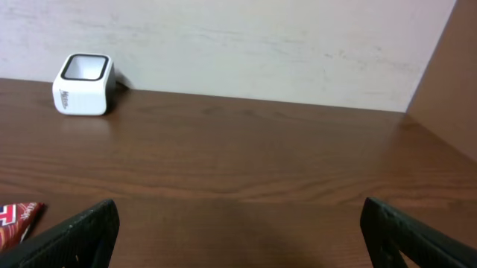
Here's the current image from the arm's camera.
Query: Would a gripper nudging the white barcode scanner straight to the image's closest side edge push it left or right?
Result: left
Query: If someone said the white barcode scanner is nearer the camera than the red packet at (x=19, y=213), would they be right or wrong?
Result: wrong
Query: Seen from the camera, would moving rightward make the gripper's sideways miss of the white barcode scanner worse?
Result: yes
